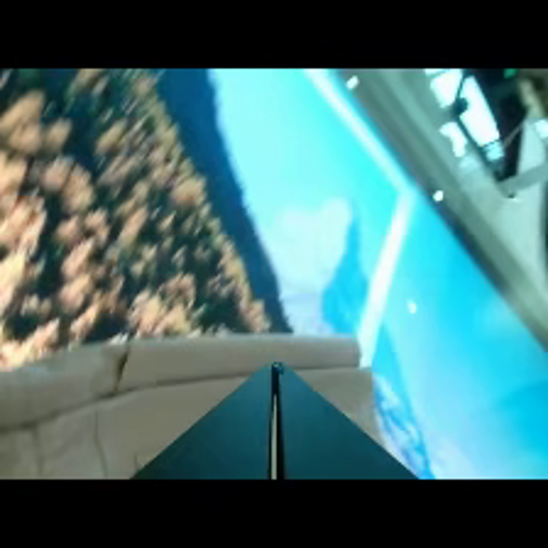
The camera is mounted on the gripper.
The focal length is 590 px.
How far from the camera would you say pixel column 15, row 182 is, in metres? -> 0.429
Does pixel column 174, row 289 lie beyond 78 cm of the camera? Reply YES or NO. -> NO.
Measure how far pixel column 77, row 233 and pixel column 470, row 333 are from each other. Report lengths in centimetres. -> 63.5
